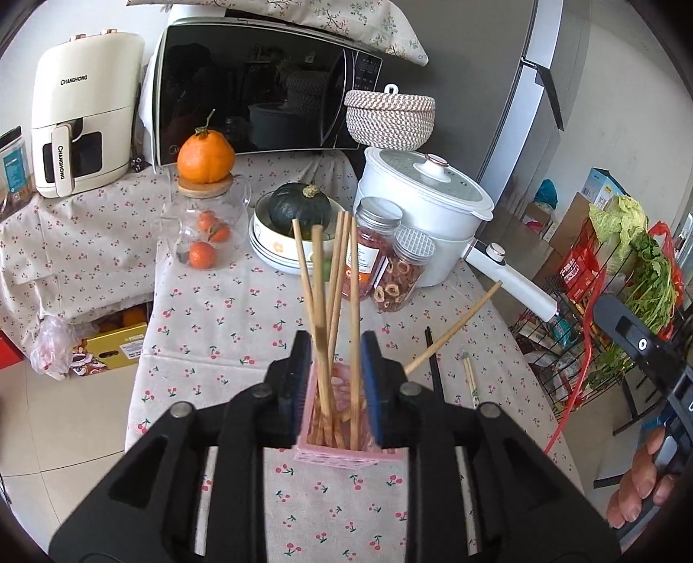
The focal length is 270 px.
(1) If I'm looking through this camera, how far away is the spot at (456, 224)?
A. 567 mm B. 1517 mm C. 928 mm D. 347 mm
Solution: D.
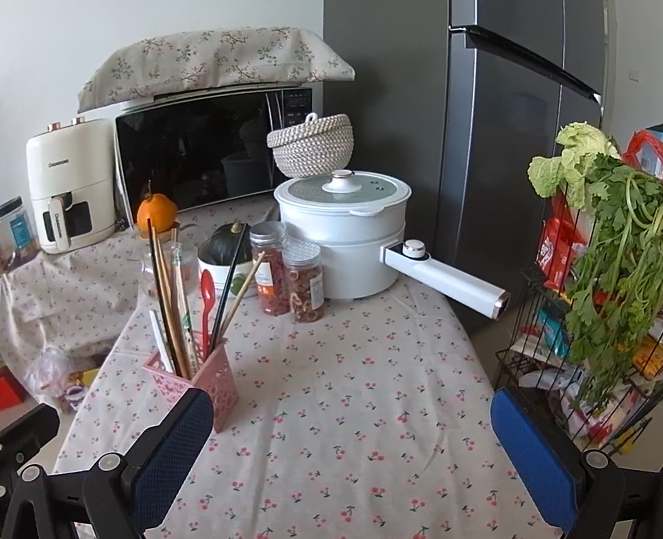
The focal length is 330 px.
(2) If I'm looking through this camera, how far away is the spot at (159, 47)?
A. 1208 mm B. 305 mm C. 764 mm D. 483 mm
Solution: D.
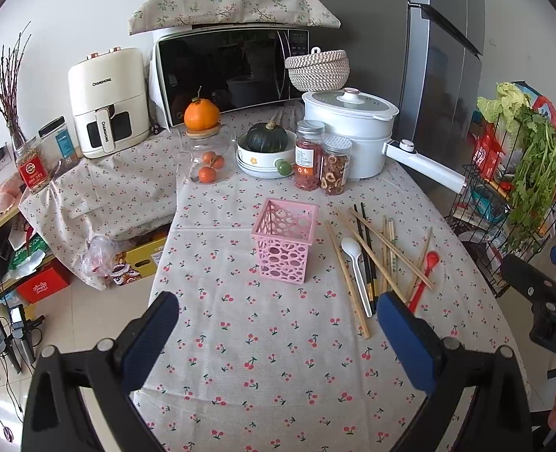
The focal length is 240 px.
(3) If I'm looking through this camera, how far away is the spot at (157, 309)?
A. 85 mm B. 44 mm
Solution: A.
